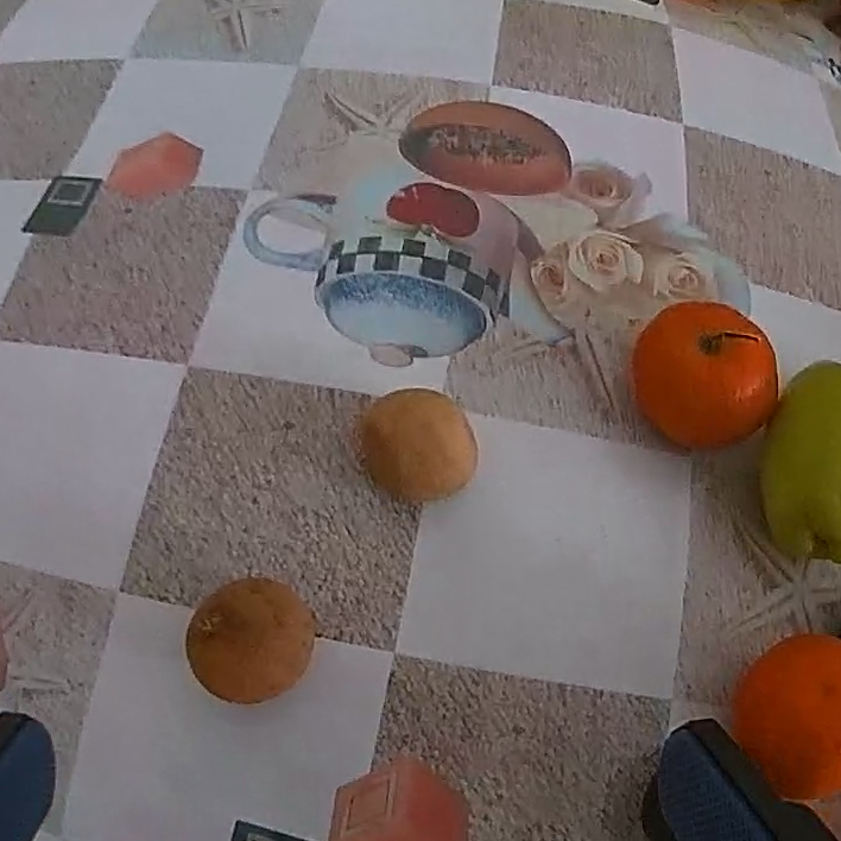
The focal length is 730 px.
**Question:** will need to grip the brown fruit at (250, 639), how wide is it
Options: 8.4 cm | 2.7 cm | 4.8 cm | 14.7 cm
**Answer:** 2.7 cm

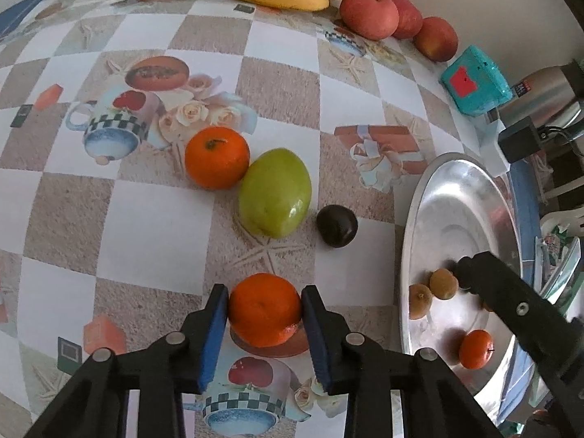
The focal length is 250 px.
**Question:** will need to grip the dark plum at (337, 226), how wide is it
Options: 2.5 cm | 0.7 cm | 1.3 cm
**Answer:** 2.5 cm

